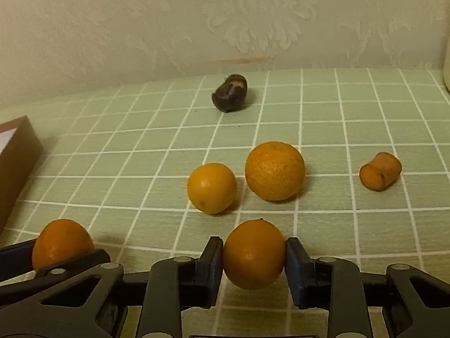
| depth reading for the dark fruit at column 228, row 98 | 308 mm |
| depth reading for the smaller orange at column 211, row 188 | 207 mm |
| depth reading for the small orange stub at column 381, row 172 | 207 mm |
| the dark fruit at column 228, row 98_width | 39 mm |
